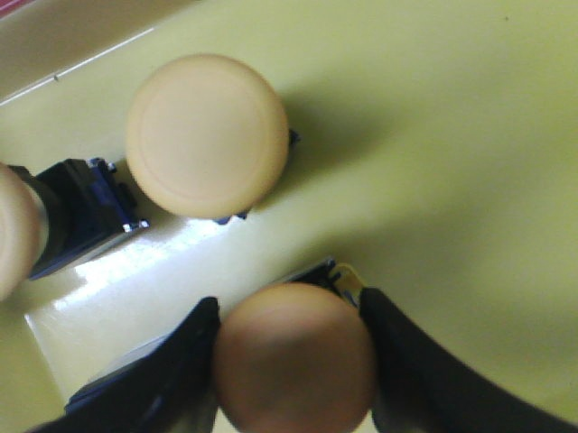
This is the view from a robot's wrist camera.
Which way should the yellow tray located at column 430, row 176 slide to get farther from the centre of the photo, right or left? right
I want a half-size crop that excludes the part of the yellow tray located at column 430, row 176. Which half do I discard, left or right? right
